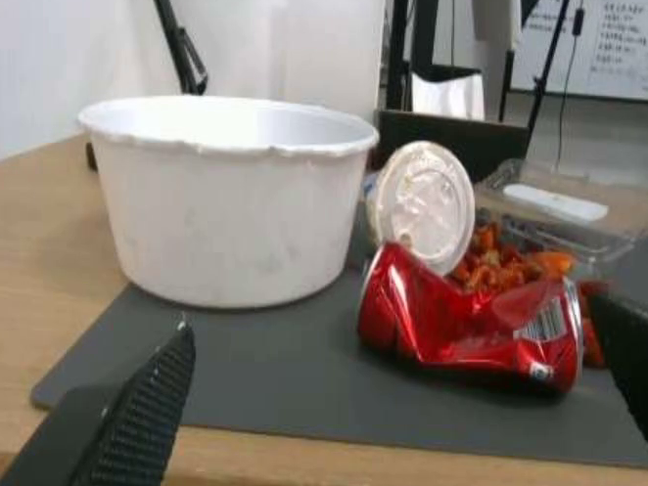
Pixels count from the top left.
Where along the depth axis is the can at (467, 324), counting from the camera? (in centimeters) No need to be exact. Its depth is about 29 centimeters.
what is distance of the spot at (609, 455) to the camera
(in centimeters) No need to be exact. It's roughly 23 centimeters from the lens.
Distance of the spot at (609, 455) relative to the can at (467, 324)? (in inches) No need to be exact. Roughly 4 inches in a straight line.
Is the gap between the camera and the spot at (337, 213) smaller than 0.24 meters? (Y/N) N
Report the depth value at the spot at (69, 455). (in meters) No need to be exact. 0.08 meters.
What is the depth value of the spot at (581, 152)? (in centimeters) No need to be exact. Looks like 264 centimeters.
